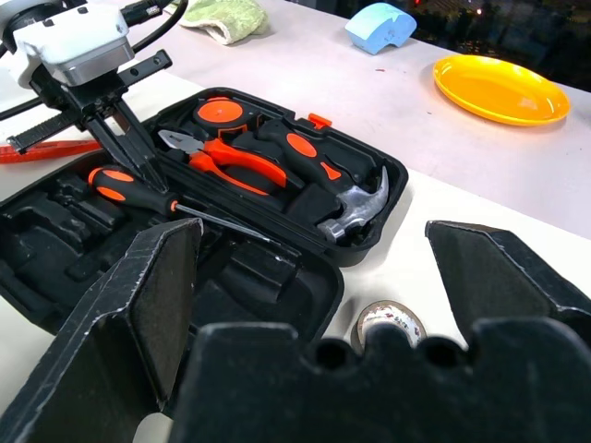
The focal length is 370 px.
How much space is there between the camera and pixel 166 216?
28.2cm

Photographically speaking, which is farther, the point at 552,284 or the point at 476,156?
the point at 476,156

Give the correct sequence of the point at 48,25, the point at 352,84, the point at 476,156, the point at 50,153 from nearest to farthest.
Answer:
the point at 48,25 < the point at 50,153 < the point at 476,156 < the point at 352,84

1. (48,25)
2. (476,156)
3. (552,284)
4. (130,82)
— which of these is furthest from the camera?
(476,156)

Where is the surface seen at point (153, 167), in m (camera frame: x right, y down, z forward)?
(-0.104, -0.039, 0.276)

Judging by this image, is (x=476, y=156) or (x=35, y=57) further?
(x=476, y=156)

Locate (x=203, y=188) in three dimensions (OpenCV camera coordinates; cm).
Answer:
(-7.2, -2.5, 29.8)

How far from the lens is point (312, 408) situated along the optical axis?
0.137 ft

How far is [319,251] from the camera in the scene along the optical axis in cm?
26.8

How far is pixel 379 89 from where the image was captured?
50.1 centimetres

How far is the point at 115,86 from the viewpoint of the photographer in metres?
0.252

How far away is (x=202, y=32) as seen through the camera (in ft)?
1.859

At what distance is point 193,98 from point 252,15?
277 millimetres

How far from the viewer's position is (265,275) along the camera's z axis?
0.255 meters

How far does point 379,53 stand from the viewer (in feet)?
1.924

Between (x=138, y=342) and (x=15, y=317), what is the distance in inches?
9.32

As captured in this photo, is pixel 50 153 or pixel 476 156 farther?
pixel 476 156

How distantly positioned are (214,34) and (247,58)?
73 millimetres

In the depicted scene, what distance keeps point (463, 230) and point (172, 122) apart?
0.328 metres

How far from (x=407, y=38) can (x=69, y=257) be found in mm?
613

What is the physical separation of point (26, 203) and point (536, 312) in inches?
12.48

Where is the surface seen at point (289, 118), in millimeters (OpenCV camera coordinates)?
(-2, -102, 373)

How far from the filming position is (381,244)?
0.996 feet
